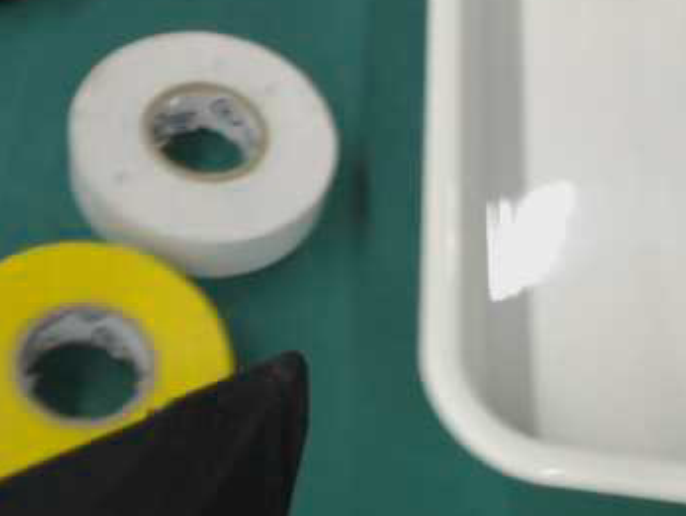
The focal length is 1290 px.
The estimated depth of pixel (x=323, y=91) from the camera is 41 cm.
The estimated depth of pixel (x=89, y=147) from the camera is 36 cm.
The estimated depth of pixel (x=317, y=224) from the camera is 38 cm.
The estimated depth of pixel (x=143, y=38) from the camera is 41 cm.
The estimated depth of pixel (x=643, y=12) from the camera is 46 cm.
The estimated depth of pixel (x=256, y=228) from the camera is 35 cm.
